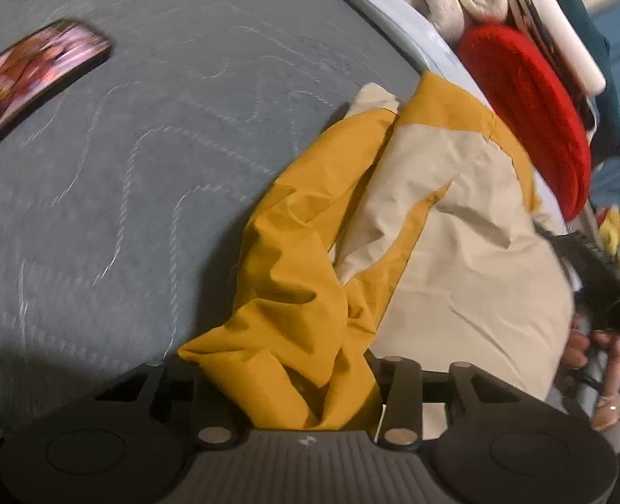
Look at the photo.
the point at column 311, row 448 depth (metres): 0.055
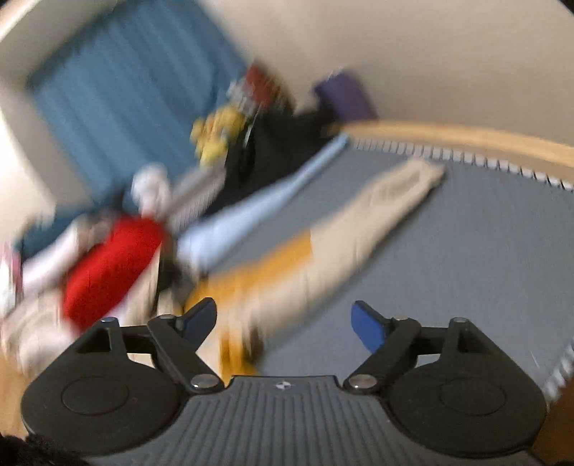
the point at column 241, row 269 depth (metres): 0.711
